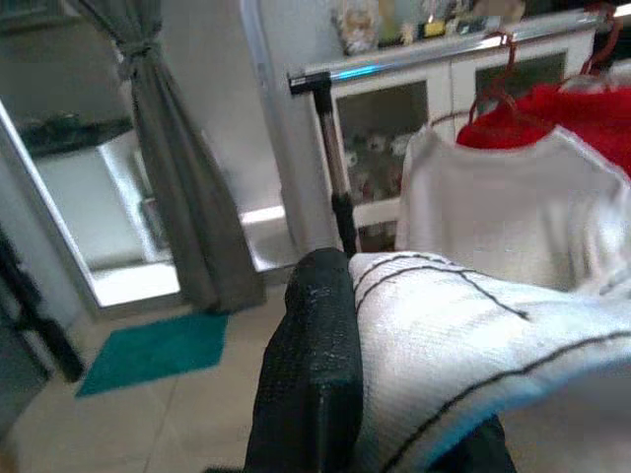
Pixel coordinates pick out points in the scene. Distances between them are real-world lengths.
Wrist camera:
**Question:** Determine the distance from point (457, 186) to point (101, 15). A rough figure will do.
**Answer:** 1.07 m

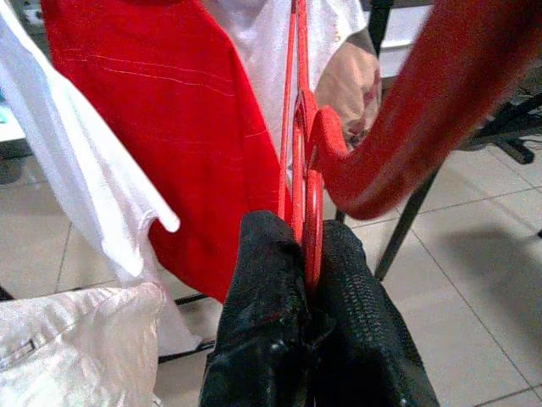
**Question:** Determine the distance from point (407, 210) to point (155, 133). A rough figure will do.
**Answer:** 0.60 m

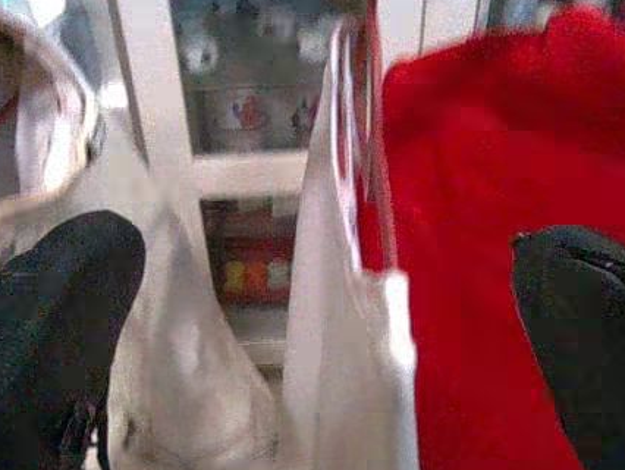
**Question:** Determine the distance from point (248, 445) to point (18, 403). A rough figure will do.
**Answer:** 0.37 m

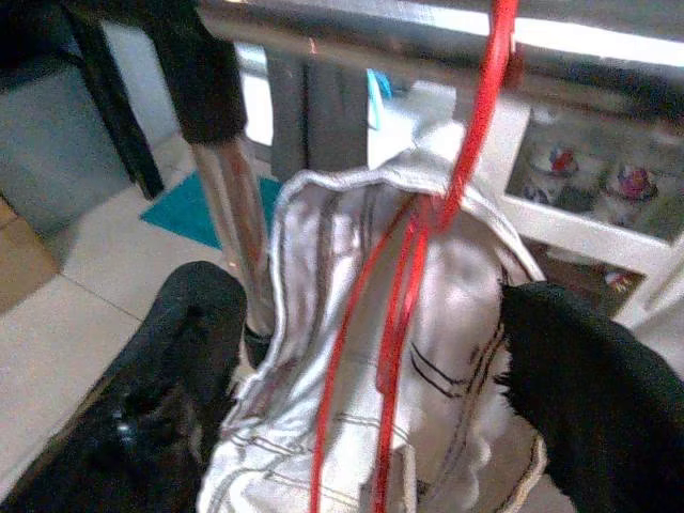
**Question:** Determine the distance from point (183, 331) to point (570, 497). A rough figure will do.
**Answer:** 0.08 m

